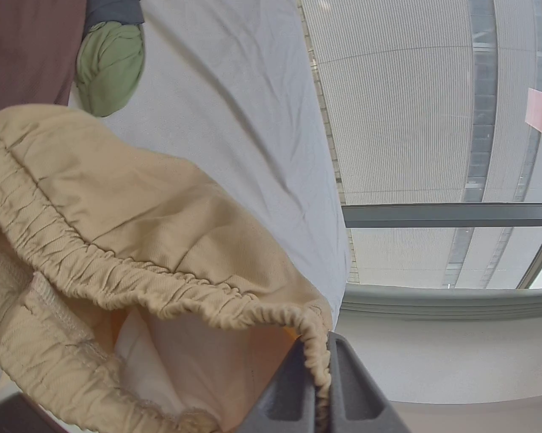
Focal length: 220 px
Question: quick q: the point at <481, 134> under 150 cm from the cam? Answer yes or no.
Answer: yes

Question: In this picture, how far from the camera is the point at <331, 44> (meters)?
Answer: Roughly 0.897 m.

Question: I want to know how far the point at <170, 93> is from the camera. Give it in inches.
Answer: Roughly 13.5 in.

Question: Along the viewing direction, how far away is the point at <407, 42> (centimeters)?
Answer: The depth is 73.6 cm.

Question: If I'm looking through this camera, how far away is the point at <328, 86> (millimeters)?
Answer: Roughly 1044 mm.

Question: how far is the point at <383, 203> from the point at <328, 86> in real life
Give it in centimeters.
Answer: About 82.6 cm apart.

